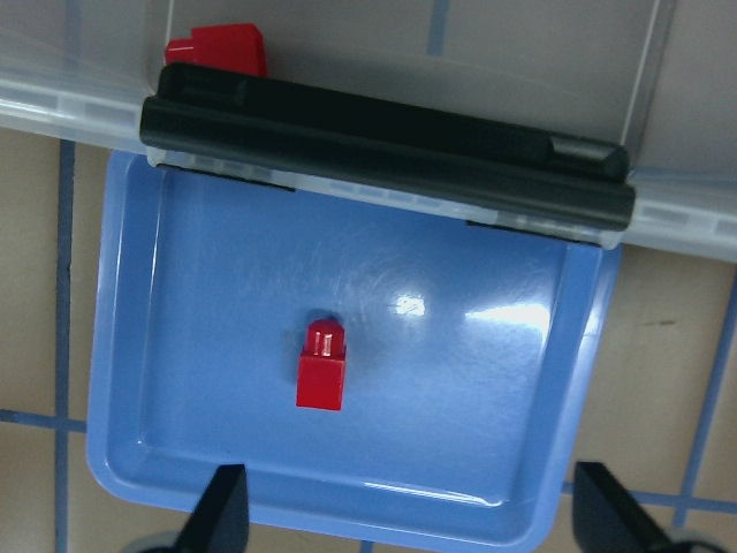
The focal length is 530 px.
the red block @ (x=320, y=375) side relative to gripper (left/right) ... left
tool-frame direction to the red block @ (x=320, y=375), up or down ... down
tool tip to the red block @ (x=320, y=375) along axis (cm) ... 19
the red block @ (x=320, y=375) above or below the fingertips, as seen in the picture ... above
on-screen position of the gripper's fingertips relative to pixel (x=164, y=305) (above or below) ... below
